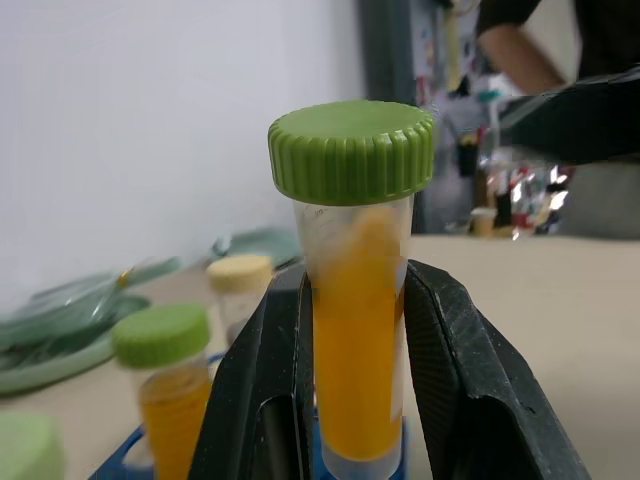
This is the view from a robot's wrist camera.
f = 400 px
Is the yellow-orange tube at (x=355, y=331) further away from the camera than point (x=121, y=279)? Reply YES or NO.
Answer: NO
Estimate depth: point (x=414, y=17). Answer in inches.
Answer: Estimated at 43.3 inches.
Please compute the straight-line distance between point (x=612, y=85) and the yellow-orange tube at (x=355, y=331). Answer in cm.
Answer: That's roughly 12.3 centimetres.
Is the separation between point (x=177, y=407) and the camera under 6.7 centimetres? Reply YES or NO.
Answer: NO
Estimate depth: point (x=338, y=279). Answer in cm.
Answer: Around 8.4 centimetres.
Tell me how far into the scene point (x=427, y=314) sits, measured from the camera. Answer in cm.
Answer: The camera is 7.5 centimetres from point (x=427, y=314).
